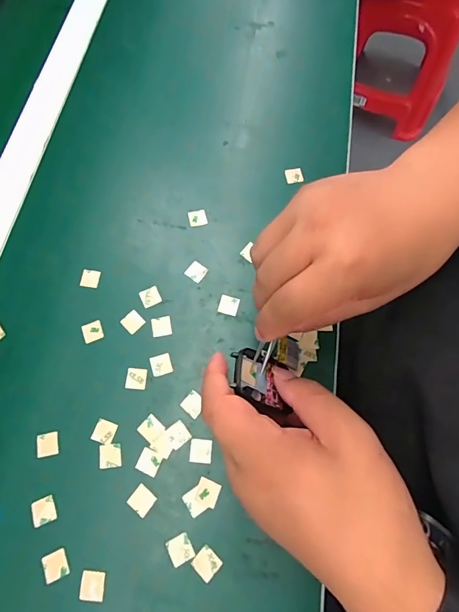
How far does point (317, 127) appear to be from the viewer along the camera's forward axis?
15.01 inches

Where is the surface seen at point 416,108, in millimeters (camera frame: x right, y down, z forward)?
(562, -602, 1171)

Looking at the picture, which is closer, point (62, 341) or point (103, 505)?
point (103, 505)

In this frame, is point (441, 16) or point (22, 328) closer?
point (22, 328)

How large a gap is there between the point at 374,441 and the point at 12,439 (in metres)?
0.25

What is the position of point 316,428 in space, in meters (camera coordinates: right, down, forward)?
(0.047, 0.067, 0.228)

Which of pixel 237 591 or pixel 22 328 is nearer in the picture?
pixel 237 591

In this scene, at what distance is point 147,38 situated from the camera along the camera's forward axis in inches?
15.59

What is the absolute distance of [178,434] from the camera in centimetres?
29.4

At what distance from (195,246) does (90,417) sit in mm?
161

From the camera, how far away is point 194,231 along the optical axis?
1.131 ft

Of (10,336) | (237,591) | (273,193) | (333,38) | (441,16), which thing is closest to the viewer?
(237,591)

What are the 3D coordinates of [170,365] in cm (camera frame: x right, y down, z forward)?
(-4.7, 4.6, 30.9)

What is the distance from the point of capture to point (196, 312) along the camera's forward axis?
1.060 ft

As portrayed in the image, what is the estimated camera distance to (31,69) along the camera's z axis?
685mm

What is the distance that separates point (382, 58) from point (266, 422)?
157.1 centimetres

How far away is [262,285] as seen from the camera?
234 millimetres

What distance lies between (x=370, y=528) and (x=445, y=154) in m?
0.23

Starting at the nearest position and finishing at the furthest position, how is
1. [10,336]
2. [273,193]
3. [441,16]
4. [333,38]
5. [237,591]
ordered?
[237,591] < [10,336] < [273,193] < [333,38] < [441,16]

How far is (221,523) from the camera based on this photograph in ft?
0.92

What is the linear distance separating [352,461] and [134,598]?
17.3cm

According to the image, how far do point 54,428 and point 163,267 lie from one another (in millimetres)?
151

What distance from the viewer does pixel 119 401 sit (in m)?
0.30
